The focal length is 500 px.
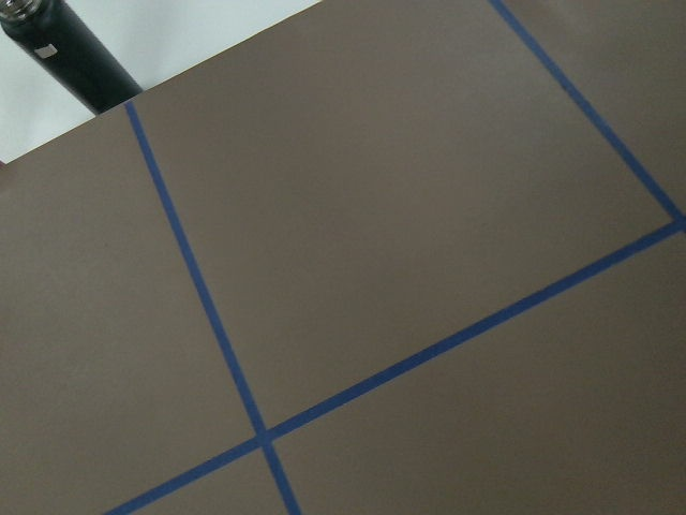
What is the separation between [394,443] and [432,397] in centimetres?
4.8

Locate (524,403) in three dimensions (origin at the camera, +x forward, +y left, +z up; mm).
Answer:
(398, -144, -114)

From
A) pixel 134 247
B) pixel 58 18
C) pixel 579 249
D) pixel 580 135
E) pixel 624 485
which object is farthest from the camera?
pixel 58 18

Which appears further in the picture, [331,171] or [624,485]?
[331,171]

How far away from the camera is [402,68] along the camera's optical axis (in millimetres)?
512

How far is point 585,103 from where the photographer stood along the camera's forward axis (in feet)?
1.534

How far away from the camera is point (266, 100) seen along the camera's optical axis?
526 millimetres

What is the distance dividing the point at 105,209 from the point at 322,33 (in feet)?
0.972

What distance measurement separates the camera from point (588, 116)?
0.463 metres

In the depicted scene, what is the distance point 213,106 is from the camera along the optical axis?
0.534 metres

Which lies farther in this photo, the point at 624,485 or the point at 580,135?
the point at 580,135

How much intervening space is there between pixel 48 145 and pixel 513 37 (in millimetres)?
512

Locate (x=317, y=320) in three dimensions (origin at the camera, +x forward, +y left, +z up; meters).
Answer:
(0.444, 0.023, -0.053)

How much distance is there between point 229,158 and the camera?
0.511 metres

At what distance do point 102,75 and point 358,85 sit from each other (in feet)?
1.022

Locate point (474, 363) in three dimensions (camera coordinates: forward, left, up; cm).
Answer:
(41.3, -10.8, -8.5)

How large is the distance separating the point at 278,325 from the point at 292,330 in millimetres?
14

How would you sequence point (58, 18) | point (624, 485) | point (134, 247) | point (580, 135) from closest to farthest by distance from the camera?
1. point (624, 485)
2. point (580, 135)
3. point (134, 247)
4. point (58, 18)

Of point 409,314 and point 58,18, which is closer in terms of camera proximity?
point 409,314

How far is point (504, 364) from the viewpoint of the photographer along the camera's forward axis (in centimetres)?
40.9

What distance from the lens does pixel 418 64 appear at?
51.0 centimetres

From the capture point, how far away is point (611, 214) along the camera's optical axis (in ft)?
1.416

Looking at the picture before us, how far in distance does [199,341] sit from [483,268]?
26.3cm
